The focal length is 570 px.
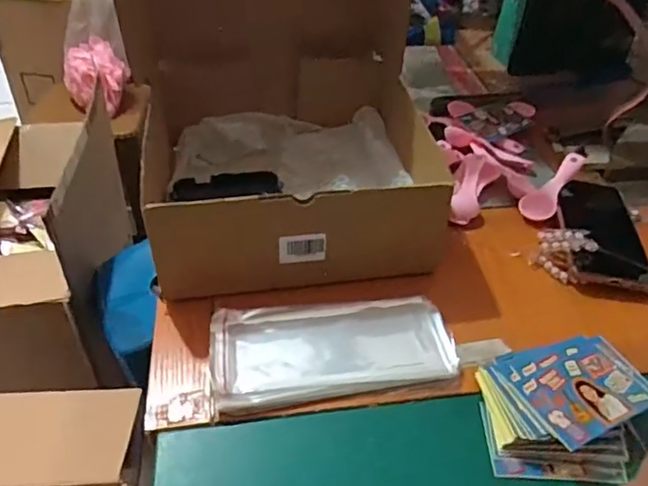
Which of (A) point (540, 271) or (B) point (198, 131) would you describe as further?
(B) point (198, 131)

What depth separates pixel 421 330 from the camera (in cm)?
47.2

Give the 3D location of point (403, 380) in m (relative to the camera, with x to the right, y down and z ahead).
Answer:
(0.062, 0.107, 0.445)

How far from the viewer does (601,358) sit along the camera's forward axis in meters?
0.442

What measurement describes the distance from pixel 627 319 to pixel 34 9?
1.532m

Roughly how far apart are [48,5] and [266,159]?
1143 millimetres

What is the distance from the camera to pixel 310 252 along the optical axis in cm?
48.7

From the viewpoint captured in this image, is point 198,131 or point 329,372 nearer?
point 329,372

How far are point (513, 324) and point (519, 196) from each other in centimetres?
16.4

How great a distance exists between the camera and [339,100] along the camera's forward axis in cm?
68.6

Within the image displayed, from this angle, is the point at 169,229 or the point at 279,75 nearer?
the point at 169,229

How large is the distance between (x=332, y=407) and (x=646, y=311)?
0.296 metres

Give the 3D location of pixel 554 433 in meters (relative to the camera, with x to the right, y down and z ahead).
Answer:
(0.157, 0.129, 0.389)

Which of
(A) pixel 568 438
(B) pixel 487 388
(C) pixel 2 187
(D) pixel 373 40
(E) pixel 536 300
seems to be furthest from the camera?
(C) pixel 2 187

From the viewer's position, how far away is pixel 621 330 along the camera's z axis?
0.499m

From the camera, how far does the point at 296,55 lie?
0.673m

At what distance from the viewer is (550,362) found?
435mm

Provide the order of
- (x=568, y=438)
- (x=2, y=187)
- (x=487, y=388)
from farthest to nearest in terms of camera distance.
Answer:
1. (x=2, y=187)
2. (x=487, y=388)
3. (x=568, y=438)

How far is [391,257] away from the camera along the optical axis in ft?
1.805

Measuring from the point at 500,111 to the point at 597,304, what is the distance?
330mm

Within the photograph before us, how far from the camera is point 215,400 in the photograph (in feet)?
1.409

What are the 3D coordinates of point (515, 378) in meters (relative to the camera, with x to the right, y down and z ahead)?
(0.142, 0.101, 0.424)

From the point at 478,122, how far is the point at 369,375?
0.411 m
